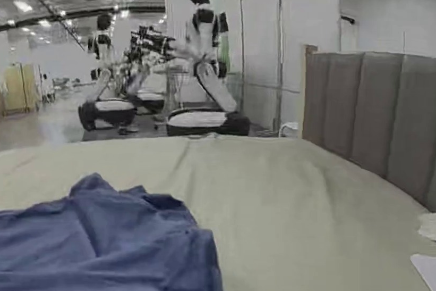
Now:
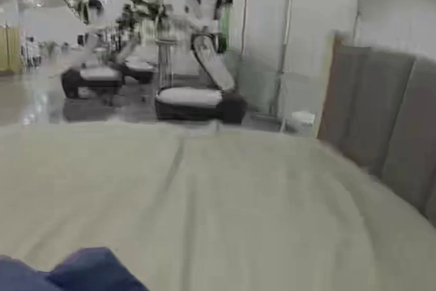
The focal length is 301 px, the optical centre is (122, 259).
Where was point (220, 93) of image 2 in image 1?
[224, 115]
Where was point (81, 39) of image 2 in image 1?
[94, 74]
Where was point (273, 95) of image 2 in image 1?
[276, 112]
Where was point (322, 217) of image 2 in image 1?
[291, 180]
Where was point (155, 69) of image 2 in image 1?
[164, 97]
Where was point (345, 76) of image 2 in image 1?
[316, 81]
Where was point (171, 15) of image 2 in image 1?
[174, 46]
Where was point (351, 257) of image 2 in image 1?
[310, 198]
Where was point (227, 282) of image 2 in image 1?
[216, 209]
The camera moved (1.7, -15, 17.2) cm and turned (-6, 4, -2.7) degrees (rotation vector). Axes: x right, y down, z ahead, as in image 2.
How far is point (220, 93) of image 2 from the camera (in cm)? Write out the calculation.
Same point in image 1: (224, 115)
Lens distortion: too large to triangulate
Depth ≈ 196.9 cm
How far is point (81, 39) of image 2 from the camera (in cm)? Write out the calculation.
Same point in image 1: (94, 74)
Lens distortion: too large to triangulate
Depth ≈ 293.1 cm
